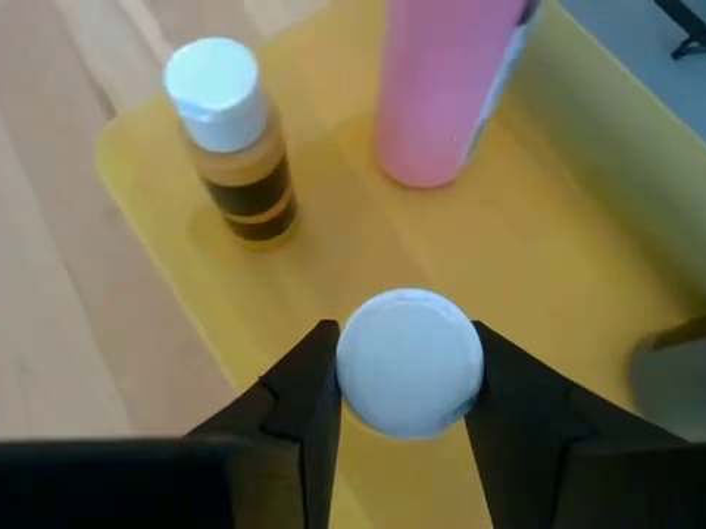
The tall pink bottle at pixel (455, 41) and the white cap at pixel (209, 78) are 75 mm apart.
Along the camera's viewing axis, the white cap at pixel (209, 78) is 135 mm out.
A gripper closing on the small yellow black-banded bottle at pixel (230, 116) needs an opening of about 31 mm.
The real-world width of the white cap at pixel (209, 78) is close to 24 mm.
